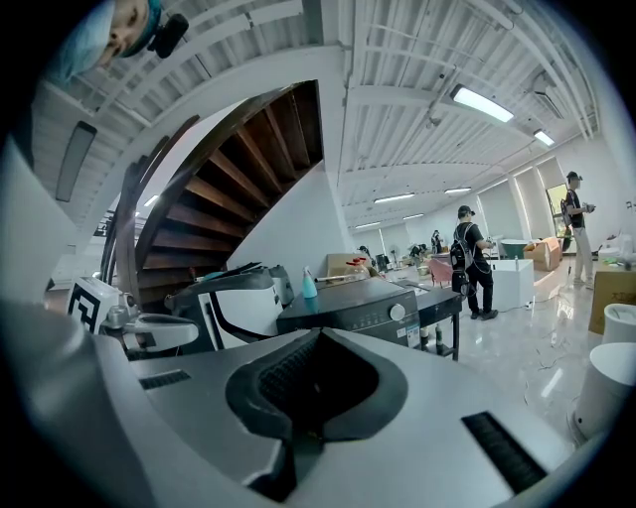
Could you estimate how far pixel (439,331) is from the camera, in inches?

40.7 in

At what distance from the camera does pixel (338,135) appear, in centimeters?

142.5 cm

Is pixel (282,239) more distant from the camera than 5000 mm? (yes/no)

no

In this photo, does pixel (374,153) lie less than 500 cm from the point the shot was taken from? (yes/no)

yes

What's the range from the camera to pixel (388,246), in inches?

205.3 in

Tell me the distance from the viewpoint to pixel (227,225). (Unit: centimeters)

159.9 cm

